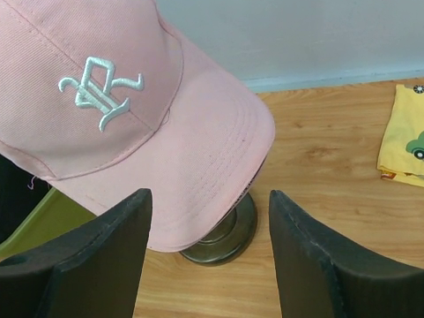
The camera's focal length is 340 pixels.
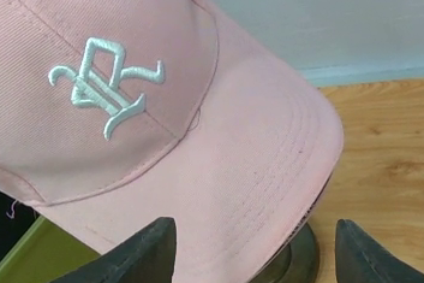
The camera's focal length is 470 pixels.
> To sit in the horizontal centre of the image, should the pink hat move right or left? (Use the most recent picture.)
right
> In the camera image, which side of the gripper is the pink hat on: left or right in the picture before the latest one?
left
